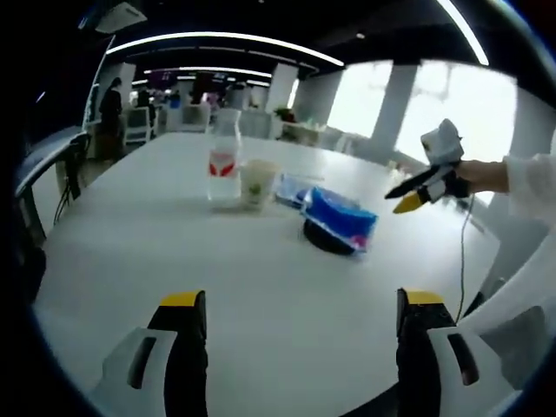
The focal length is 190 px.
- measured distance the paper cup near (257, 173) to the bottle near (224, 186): 2.5 inches.
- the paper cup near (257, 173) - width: 2.2 inches.
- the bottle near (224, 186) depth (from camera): 11.9 inches.
